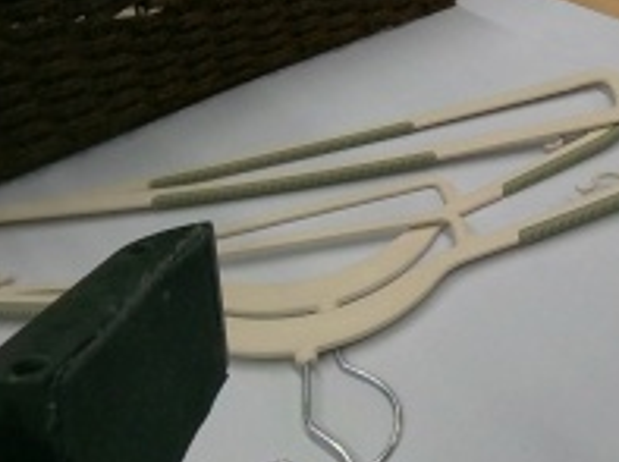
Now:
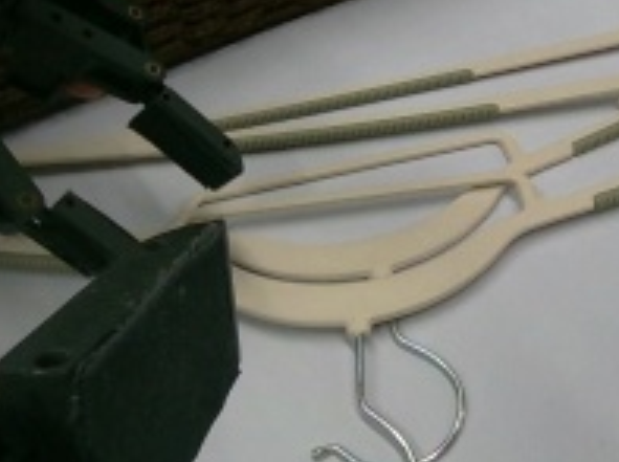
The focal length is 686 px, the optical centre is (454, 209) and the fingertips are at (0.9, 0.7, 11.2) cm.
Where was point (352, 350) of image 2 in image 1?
[299, 376]
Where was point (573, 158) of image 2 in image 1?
[503, 198]
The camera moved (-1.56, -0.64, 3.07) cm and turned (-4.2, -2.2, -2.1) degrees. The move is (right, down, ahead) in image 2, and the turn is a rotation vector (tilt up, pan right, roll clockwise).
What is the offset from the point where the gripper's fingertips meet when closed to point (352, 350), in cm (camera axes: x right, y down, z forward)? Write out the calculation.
In image 1: (299, 376)
Lens distortion: small
With the camera's turn undone = (299, 376) rotated by (4.2, 2.2, 2.1) degrees = (324, 317)
Shift in y = 317 - 350 = -33 px
Pixels from centre = 317 - 209 = 108 px
Depth = (focal length × move down - pixels from centre × move ahead) / shift = (686 × (-0.64) - 108 × 3.07) / (-33) = (-439.04 - 331.56) / (-33) = -770.6 / (-33) = 23.4 cm
Right of the camera = (x - centre x) × depth / focal length = (352 - 454) × 23.4 / 686 = -3.5 cm
Down from the camera = (y - centre y) × depth / focal length = (350 - 209) × 23.4 / 686 = 4.8 cm
From the fingertips = (right, down, depth) - fingertips = (-3.5, 4.8, 23.4) - (0.9, 0.7, 11.2) = (-4.4, 4.1, 12.2) cm
Would the fingertips close on that exact spot? no
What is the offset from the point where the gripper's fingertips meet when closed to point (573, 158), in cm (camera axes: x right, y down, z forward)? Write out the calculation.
In image 1: (503, 198)
Lens distortion: small
With the camera's turn undone = (503, 198) rotated by (4.2, 2.2, 2.1) degrees = (531, 150)
Shift in x = 531 - 573 = -42 px
Pixels from centre = 531 - 454 = 77 px
Depth = (focal length × move right - pixels from centre × move ahead) / shift = (686 × (-1.56) - 77 × 3.07) / (-42) = (-1070.16 - 236.39) / (-42) = -1306.55 / (-42) = 31.1 cm
Right of the camera = (x - centre x) × depth / focal length = (573 - 454) × 31.1 / 686 = 5.4 cm
Down from the camera = (y - centre y) × depth / focal length = (158 - 209) × 31.1 / 686 = -2.3 cm
From the fingertips = (right, down, depth) - fingertips = (5.4, -2.3, 31.1) - (0.9, 0.7, 11.2) = (4.5, -3.0, 19.9) cm
Would the fingertips close on that exact spot? no
